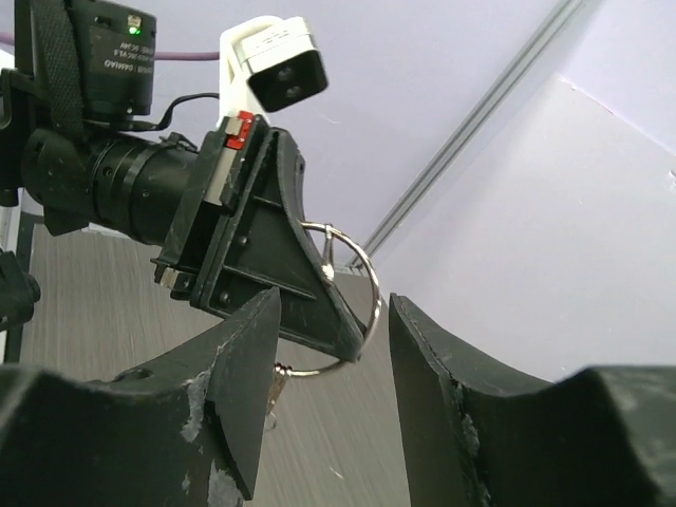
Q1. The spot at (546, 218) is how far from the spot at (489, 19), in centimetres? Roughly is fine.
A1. 37 centimetres

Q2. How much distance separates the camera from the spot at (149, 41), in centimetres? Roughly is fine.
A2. 22 centimetres

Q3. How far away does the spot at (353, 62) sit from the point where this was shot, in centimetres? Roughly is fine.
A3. 69 centimetres

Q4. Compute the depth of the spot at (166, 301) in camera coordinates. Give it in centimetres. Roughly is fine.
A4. 63 centimetres

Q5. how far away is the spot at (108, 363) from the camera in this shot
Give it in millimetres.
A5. 510 millimetres

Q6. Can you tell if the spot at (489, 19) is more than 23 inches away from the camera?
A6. yep

